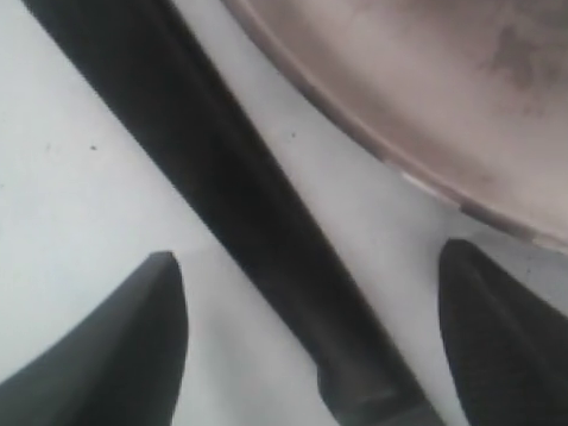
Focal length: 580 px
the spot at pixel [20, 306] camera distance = 15 cm
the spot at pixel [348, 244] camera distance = 14 cm
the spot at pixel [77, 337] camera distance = 9 cm
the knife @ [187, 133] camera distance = 12 cm
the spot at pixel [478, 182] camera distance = 12 cm
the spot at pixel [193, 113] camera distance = 12 cm
